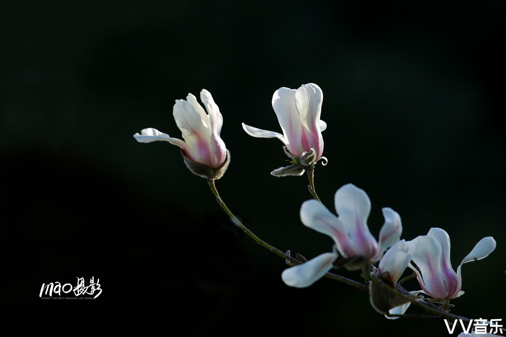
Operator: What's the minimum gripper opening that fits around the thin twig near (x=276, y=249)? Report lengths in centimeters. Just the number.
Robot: 0.3
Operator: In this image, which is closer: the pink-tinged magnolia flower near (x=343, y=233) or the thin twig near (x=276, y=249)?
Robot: pink-tinged magnolia flower
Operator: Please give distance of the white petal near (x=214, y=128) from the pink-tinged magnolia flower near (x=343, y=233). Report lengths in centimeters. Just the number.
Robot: 16.7
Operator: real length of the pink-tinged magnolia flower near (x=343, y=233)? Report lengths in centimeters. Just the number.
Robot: 8.4
